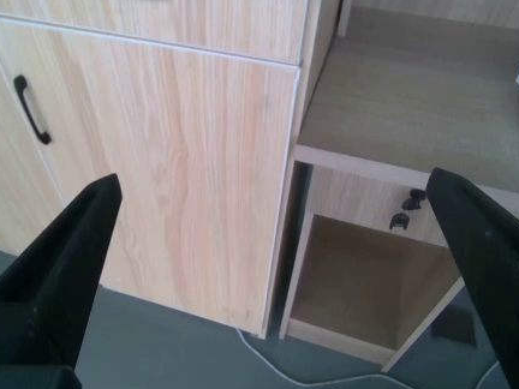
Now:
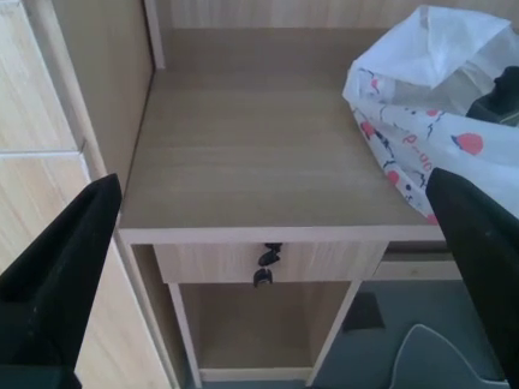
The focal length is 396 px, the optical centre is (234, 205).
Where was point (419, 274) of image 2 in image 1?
out of view
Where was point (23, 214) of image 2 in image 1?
[230, 114]
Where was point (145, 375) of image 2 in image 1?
[249, 302]
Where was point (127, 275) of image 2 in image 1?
[281, 191]
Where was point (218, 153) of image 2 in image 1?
[385, 108]
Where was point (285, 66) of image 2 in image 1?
[457, 53]
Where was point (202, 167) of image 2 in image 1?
[370, 116]
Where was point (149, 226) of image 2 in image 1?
[320, 147]
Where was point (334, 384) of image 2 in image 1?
[412, 381]
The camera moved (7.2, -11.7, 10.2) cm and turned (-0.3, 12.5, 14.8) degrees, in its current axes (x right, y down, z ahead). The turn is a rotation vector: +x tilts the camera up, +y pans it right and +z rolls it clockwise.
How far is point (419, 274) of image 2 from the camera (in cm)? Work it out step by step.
Match in image 1: out of view, so can't triangulate
Depth by eye ≈ 54.7 cm
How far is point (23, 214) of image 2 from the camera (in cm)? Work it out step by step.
Match in image 1: (230, 114)
Lens distortion: small
With the camera's turn undone = (230, 114) rotated by (0.3, -12.5, -14.8) degrees = (118, 124)
Shift in x = 118 − 23 = 95 px
Pixels from centre = 118 − 234 = -116 px
Depth = (focal length × move right − pixels from centre × move ahead) / shift = (396 × 7.2 − (-116) × 10.2) / 95 = (2851.2 − (-1183.2)) / 95 = 4034.4 / 95 = 42.5 cm
